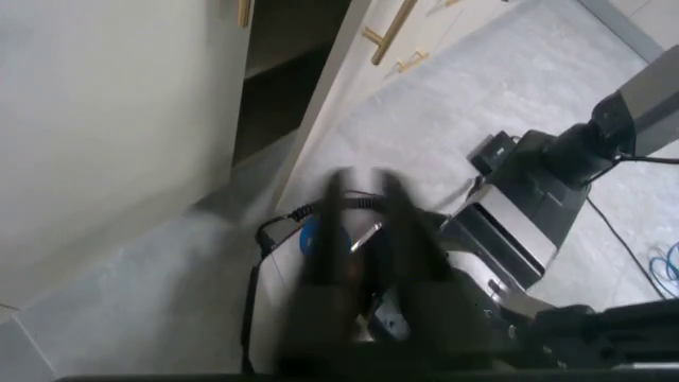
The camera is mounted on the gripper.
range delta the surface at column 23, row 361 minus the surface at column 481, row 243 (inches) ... 2.8
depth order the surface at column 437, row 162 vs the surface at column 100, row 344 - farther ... surface at column 437, row 162
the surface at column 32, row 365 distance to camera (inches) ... 21.9
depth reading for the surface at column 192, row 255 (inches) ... 28.5
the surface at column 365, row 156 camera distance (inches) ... 39.1
